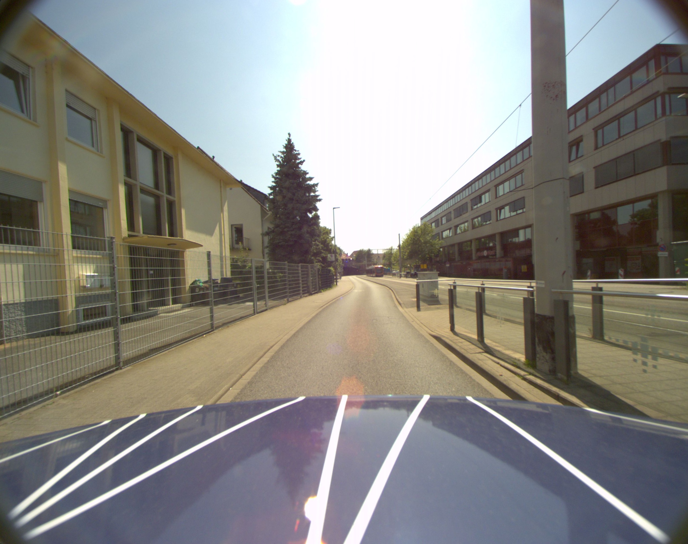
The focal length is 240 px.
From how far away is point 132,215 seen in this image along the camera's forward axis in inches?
337

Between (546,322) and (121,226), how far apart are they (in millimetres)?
11027

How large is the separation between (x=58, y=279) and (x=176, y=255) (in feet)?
14.9

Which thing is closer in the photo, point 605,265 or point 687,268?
point 687,268

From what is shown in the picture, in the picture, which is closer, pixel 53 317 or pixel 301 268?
pixel 53 317

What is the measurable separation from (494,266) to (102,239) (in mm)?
42665

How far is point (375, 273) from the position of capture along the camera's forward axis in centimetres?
6646

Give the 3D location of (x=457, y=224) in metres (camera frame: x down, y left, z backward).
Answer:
(-10.49, -23.65, -50.83)

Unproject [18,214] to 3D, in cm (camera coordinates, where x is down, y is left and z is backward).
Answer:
(-182, 984, -728)

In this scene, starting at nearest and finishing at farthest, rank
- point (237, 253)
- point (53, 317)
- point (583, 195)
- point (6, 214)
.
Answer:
point (53, 317) < point (6, 214) < point (237, 253) < point (583, 195)

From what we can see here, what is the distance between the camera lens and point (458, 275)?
160 ft

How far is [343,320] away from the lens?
8.90 meters

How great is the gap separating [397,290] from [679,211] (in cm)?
2793

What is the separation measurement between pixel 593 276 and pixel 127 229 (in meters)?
38.5

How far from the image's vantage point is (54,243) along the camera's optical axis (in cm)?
610

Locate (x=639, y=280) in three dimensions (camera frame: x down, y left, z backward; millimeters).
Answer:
(603, -29738, -24408)

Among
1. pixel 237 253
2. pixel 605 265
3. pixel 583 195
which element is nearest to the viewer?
pixel 237 253

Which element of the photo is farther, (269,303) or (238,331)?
(269,303)

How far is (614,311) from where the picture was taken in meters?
8.23

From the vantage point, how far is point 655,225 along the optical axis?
19.0 metres

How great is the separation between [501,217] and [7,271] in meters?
45.1

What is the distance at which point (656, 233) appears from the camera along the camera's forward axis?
1858 cm

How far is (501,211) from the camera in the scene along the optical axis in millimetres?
37746
